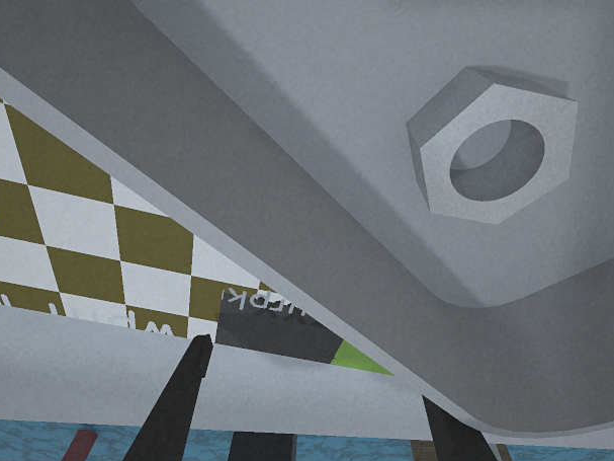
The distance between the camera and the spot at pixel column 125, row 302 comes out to 14.4 cm.
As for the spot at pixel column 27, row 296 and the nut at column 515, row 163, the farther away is the spot at pixel column 27, row 296.
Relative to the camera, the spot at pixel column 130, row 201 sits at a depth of 11.1 cm.
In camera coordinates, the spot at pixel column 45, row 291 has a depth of 14.2 cm.
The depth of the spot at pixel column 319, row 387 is 18.2 cm.
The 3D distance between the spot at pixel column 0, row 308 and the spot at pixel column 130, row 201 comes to 9.9 cm.
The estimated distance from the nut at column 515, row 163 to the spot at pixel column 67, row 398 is 26.0 cm.
